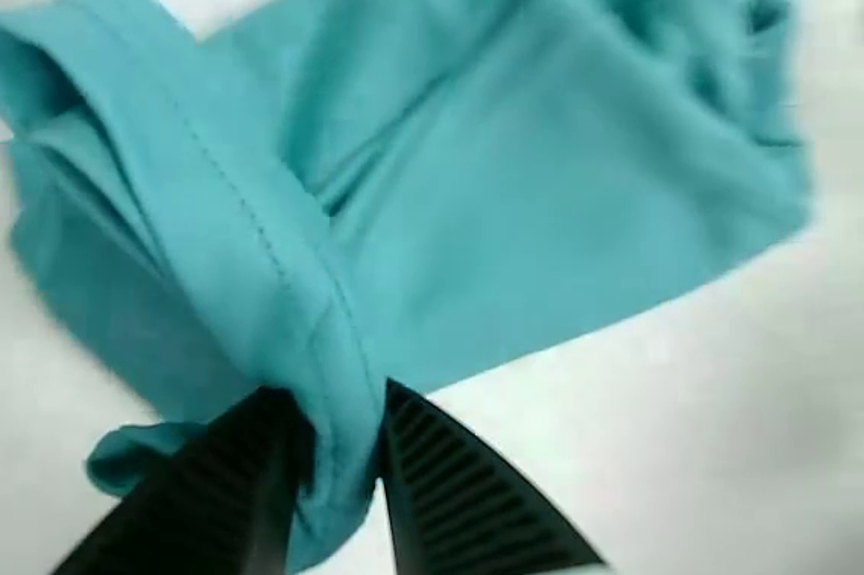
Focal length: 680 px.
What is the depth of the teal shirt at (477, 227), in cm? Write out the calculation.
True size ≈ 23.8 cm
Opposite edges: (48, 307), (808, 166)
Size in pixels = √((808 - 48)² + (307 - 166)²) = 773 px
Distance = focal length × true size / size in pixels = 680 × 23.8 / 773 = 20.9 cm
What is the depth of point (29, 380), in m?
0.233
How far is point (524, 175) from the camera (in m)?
0.205
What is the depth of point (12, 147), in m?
0.202
